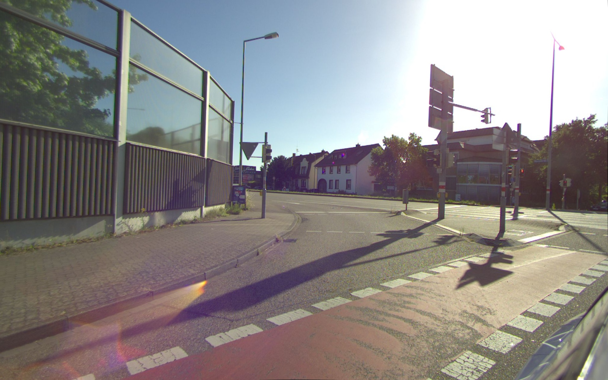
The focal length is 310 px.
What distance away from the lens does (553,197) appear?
46.1 meters

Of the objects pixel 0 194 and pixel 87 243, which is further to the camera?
pixel 87 243

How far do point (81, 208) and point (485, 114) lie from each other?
2010 centimetres

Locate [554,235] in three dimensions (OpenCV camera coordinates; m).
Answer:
(7.85, 1.46, 9.70)

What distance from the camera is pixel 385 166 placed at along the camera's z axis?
188 ft

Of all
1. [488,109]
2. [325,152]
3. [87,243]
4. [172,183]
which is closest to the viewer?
[87,243]

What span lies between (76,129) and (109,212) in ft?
6.31

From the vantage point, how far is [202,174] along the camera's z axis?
11318mm

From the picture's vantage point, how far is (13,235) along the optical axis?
593 cm

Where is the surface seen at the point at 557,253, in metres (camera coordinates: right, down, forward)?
(5.85, 1.47, 7.15)

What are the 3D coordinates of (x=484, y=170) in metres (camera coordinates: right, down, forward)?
(28.21, -2.27, 47.89)

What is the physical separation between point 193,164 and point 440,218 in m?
10.3

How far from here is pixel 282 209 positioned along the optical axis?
16406 mm

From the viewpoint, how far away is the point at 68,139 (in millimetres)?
6654

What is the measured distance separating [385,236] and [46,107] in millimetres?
8952

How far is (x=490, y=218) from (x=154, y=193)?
13704 millimetres

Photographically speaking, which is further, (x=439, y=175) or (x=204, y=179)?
(x=439, y=175)

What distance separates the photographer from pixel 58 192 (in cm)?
655

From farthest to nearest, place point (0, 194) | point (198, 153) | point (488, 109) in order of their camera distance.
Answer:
point (488, 109) → point (198, 153) → point (0, 194)

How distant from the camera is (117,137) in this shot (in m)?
7.71

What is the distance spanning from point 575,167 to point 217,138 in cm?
4999

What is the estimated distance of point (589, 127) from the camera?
43.8 meters
